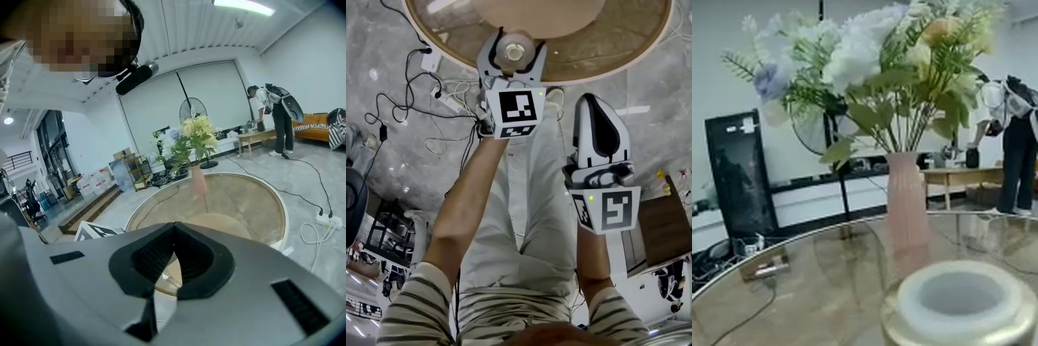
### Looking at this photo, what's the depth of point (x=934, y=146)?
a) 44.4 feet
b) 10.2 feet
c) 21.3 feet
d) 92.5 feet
b) 10.2 feet

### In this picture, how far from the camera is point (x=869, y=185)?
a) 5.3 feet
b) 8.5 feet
b) 8.5 feet

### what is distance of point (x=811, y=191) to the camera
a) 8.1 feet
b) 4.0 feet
a) 8.1 feet

